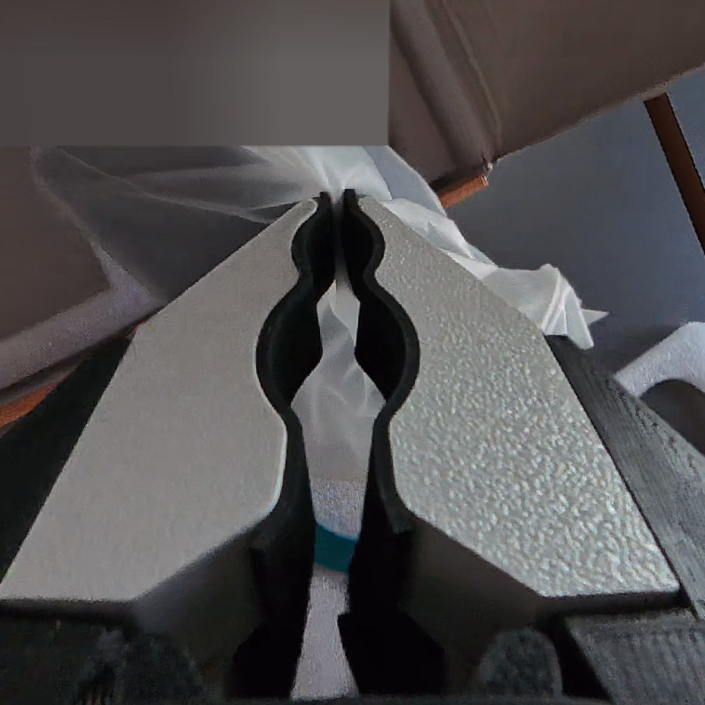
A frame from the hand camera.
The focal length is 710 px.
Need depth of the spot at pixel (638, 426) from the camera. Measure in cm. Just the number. 8.4
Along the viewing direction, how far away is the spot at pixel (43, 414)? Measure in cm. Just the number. 8.5
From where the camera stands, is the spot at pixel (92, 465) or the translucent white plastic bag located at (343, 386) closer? spot at pixel (92, 465)
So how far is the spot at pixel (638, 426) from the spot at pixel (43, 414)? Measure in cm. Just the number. 6.9
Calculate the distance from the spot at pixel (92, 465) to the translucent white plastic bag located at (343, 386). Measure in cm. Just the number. 7.7
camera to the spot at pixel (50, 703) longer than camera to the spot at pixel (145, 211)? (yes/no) No
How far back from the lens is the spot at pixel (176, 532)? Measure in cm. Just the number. 7.3
